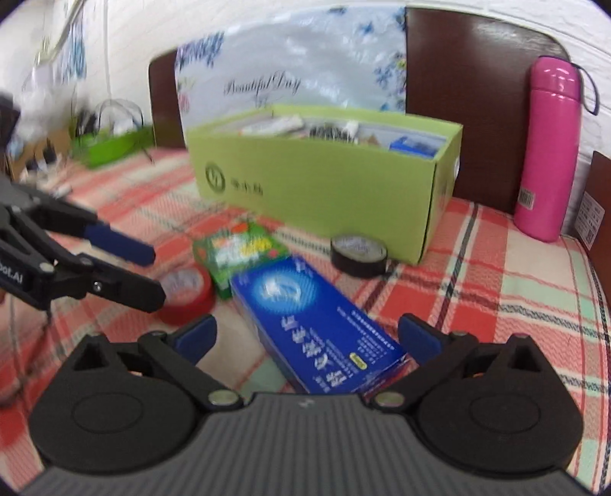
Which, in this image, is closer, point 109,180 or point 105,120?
point 109,180

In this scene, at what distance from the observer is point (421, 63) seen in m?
0.274

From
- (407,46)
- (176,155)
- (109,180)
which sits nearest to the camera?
(407,46)

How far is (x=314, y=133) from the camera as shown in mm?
270

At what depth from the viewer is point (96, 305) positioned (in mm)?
185

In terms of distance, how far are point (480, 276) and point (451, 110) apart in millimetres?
212

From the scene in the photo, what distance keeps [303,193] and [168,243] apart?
14.1cm

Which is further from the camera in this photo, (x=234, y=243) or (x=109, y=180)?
(x=109, y=180)

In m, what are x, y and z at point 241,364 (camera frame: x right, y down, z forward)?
(-0.038, 0.068, 0.152)

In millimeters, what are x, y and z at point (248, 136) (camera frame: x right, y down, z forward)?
(-53, -101, 242)

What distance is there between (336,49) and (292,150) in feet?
0.729

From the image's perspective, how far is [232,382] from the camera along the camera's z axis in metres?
0.142

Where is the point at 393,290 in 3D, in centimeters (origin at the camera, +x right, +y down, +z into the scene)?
(6.3, 3.1, 19.8)

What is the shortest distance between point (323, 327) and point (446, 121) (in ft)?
0.989

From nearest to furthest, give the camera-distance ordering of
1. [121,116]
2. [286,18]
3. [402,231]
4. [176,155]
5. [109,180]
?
[402,231], [286,18], [109,180], [176,155], [121,116]

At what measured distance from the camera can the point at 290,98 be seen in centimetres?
39.7

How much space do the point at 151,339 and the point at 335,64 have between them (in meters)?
0.390

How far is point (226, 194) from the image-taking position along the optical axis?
0.310 meters

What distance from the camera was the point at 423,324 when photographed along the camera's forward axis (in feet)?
0.358

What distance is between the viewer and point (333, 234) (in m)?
0.246

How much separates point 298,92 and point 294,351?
1.266 feet

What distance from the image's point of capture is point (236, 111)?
467 mm

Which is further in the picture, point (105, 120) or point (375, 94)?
point (105, 120)
